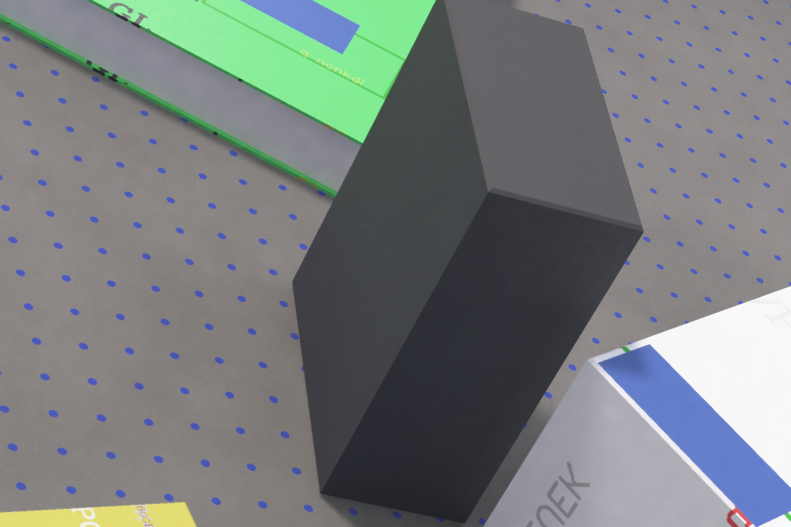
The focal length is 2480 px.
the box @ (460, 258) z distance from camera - 0.55 metres
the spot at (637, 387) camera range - 0.56 metres
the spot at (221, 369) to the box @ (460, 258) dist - 0.09 metres
